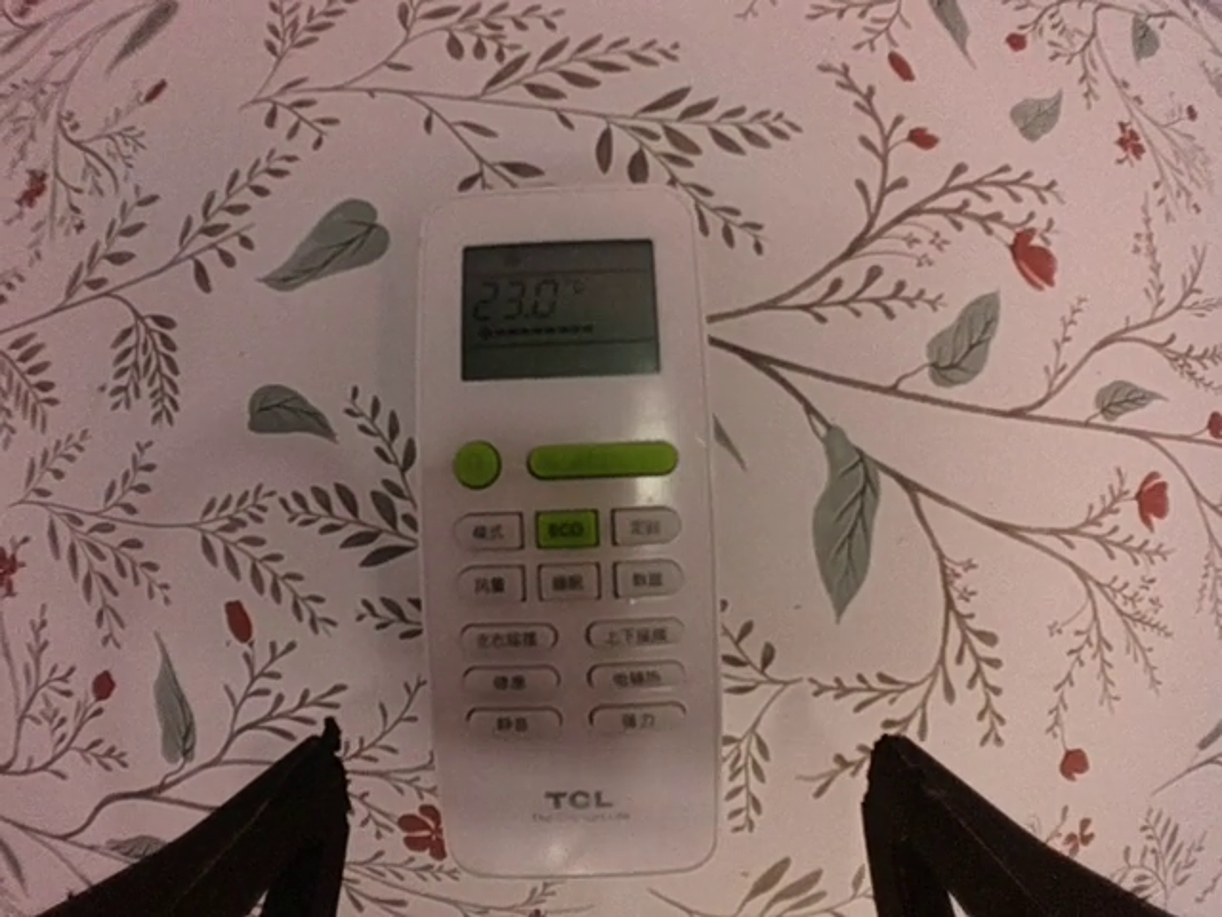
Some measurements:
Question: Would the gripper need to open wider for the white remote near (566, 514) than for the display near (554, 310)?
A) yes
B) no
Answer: A) yes

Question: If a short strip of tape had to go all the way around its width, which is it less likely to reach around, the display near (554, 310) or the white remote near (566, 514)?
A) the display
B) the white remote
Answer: B) the white remote

